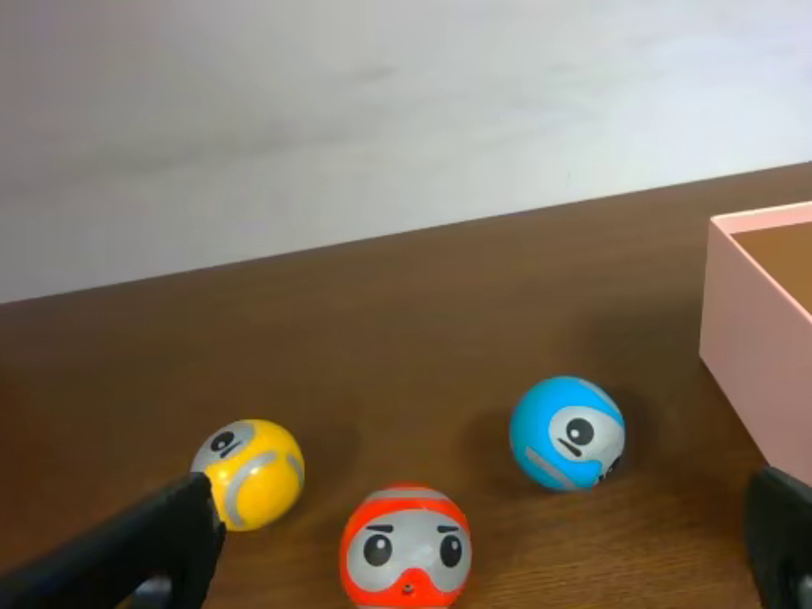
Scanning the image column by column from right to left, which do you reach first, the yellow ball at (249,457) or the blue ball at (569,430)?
the blue ball
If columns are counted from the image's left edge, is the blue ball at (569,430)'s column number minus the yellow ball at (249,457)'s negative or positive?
positive
